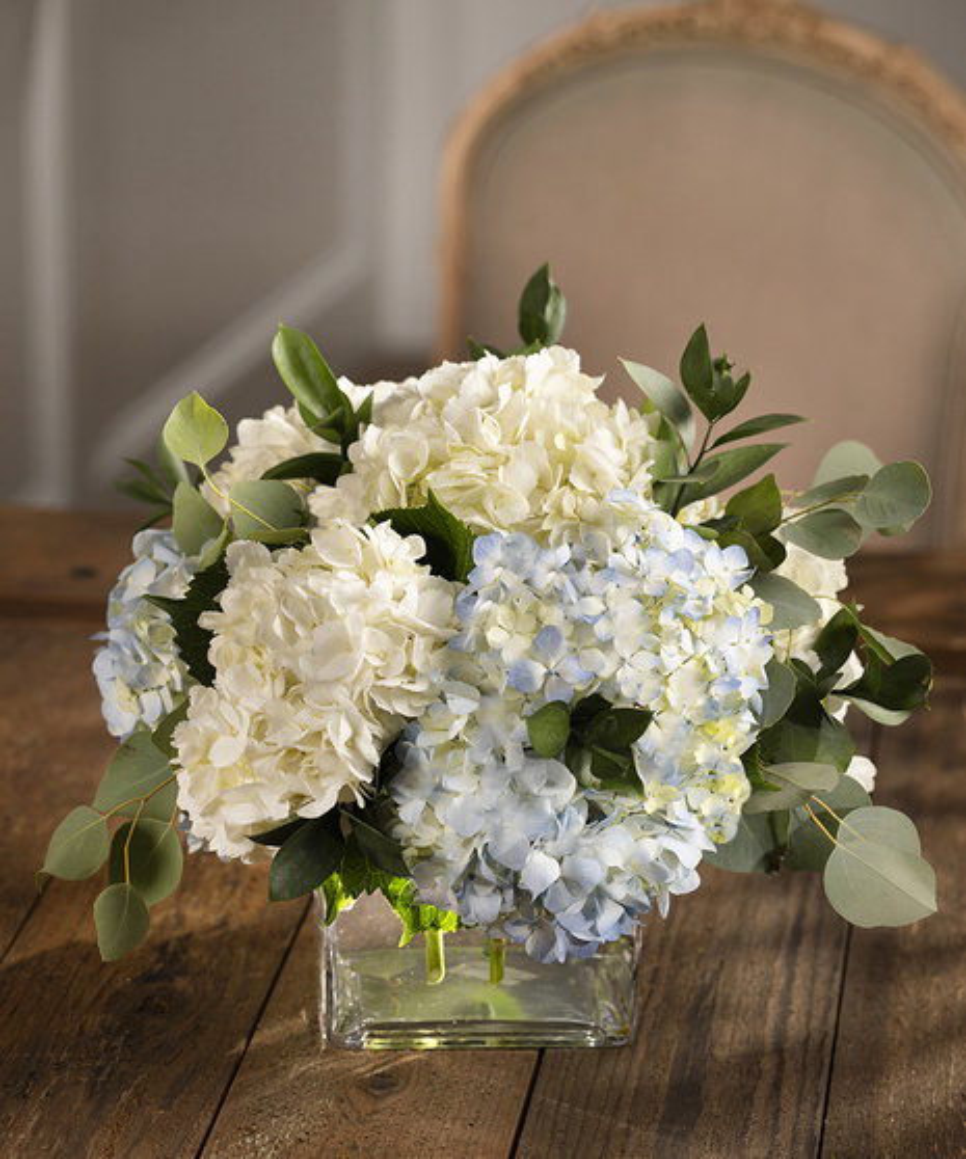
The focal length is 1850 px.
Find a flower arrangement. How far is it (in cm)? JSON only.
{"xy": [495, 653], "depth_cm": 70.6}
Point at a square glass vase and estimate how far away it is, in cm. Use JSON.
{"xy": [466, 989], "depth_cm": 85.9}
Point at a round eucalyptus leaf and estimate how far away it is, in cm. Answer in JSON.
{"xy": [146, 858], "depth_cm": 81.8}
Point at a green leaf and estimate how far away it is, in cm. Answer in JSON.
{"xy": [879, 871], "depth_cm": 79.0}
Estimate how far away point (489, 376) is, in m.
0.78
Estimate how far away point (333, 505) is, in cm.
78.3
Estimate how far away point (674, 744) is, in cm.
71.5
